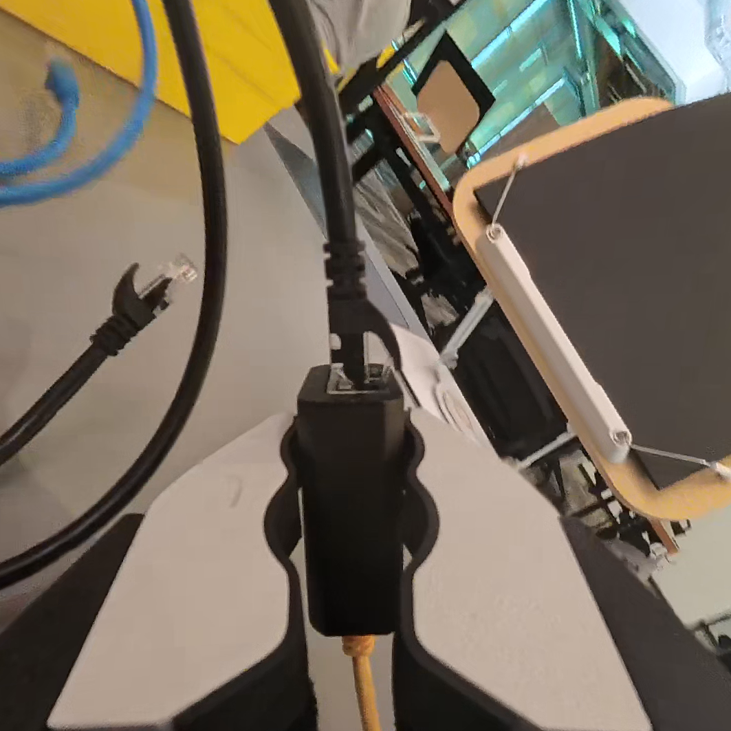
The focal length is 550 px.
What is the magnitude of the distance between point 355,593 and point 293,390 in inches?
8.97

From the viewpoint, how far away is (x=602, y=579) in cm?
7.8

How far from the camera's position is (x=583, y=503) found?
486.1 cm

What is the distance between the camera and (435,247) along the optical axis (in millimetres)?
2696

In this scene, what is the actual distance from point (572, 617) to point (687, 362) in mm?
437

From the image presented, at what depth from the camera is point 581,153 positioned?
0.523m

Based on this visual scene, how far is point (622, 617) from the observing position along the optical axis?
71 millimetres

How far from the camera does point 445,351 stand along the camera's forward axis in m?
0.608

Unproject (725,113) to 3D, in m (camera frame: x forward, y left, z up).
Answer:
(0.566, -0.329, 0.217)

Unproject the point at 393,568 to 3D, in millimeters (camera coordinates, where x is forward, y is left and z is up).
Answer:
(109, -6, -43)

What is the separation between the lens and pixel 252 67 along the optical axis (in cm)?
43.9

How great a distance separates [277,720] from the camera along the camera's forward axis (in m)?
0.067

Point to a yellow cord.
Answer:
(371,709)

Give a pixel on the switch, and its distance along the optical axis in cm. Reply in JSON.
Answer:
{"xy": [350, 509], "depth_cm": 10.8}
